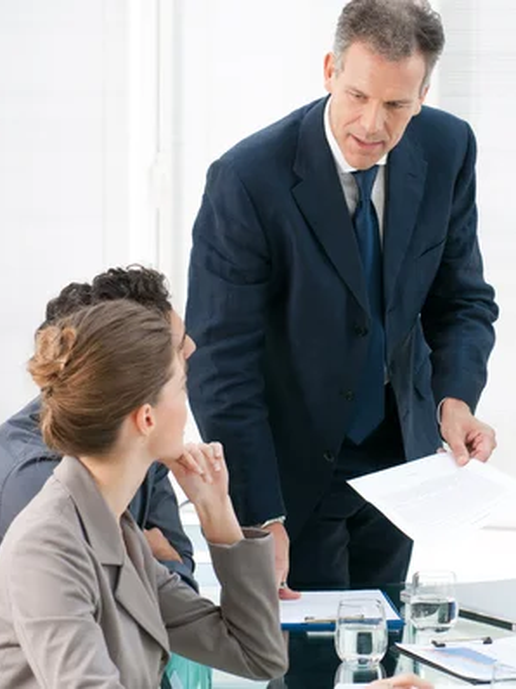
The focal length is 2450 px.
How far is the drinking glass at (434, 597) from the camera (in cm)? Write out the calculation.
Edge pixels: (433, 570), (433, 631)
True size ≈ 9.8 cm
Size in the image = 631 − 570 = 61 px
Depth = focal length × true size ÷ size in the image = 2450 × 9.8 ÷ 61 = 393.6 cm
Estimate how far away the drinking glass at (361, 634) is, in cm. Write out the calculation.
Edge pixels: (361, 597), (361, 663)
True size ≈ 9.5 cm
Size in the image = 663 − 597 = 66 px
Depth = focal length × true size ÷ size in the image = 2450 × 9.5 ÷ 66 = 352.7 cm
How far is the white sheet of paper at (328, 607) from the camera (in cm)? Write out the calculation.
Edge pixels: (279, 612), (392, 605)
True size ≈ 19.2 cm
Size in the image = √((392 − 279)² + (612 − 605)²) = 113 px
Depth = focal length × true size ÷ size in the image = 2450 × 19.2 ÷ 113 = 416.3 cm
